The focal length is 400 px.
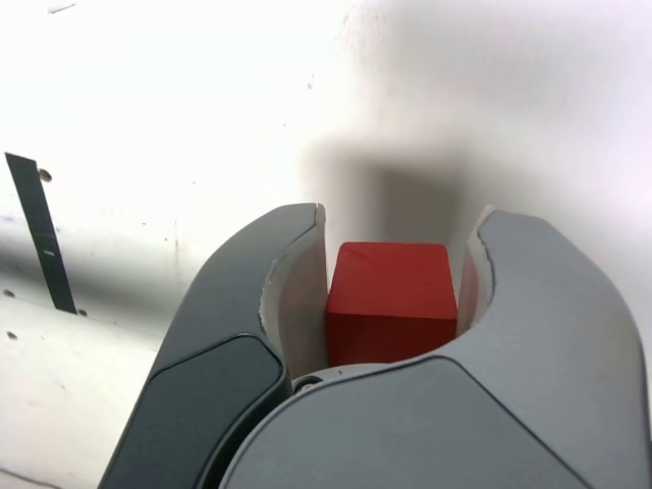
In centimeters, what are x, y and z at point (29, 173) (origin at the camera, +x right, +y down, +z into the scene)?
(-19.1, -4.6, 25.6)

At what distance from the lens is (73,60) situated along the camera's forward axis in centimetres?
20.6

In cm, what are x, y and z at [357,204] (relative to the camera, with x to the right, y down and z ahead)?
(2.0, -2.4, 23.3)

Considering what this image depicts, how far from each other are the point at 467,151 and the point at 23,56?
0.782 feet

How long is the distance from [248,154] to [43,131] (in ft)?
0.415

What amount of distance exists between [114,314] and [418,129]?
28.5 cm

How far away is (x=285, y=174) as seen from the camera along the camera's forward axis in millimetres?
228

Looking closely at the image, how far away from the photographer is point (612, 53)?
169 millimetres

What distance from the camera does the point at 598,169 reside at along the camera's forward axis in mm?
199

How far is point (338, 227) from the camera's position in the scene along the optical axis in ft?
0.805

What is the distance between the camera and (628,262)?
22.9cm

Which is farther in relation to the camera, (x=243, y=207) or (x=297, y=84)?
(x=243, y=207)

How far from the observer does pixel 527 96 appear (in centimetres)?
18.4

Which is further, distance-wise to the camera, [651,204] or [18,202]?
[18,202]

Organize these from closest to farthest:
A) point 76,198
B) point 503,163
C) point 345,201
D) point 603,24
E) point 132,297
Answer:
point 603,24 → point 503,163 → point 345,201 → point 76,198 → point 132,297

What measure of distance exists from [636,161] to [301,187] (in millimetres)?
172

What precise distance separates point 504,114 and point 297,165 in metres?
0.108

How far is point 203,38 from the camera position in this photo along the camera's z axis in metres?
0.190

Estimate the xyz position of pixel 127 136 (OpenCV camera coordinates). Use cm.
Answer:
(-11.3, -6.3, 22.8)

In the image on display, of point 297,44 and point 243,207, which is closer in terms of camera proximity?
point 297,44

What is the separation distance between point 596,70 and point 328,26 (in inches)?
4.73

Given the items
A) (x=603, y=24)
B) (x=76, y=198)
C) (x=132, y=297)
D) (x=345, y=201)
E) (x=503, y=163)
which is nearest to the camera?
(x=603, y=24)

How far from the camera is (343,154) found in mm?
215
